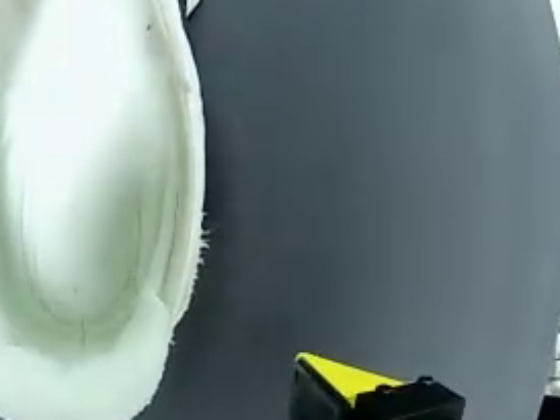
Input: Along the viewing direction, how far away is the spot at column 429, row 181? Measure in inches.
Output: 9.8
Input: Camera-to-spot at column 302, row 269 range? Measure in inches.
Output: 8.6
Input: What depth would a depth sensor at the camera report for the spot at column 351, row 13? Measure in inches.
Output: 9.1
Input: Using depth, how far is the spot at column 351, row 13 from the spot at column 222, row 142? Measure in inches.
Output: 4.4
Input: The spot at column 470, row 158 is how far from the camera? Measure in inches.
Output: 10.4
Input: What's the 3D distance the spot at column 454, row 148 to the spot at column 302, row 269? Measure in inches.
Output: 5.0
